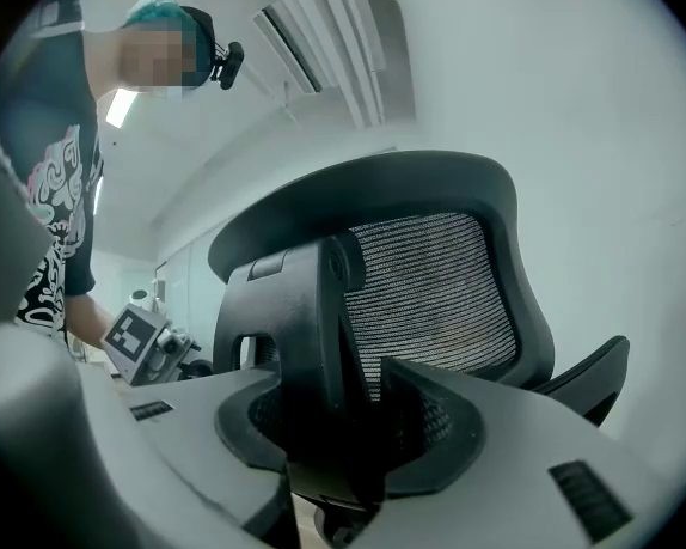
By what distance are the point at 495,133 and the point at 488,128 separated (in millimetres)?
51

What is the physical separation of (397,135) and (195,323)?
339.2 cm

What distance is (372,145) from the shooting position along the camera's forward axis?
57.91 inches

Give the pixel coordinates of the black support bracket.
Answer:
[306,319]

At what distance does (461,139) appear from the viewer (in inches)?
27.16

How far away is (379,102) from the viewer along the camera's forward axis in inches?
47.97

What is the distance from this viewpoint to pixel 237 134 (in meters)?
1.87

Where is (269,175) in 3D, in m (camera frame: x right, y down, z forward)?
(-0.884, -1.163, 1.894)

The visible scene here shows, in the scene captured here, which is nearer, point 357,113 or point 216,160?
point 357,113

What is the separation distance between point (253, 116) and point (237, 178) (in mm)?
848

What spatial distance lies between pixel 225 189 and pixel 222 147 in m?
0.64

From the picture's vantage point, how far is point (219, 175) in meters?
2.27

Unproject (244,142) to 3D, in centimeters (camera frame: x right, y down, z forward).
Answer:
(-142.7, -183.6, 203.4)

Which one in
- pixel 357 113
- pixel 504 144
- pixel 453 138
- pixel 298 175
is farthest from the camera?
pixel 298 175

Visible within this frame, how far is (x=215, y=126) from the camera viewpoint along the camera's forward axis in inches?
64.50

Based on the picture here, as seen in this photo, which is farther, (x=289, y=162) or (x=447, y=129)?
(x=289, y=162)

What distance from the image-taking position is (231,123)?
1.69 metres

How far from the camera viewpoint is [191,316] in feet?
7.30
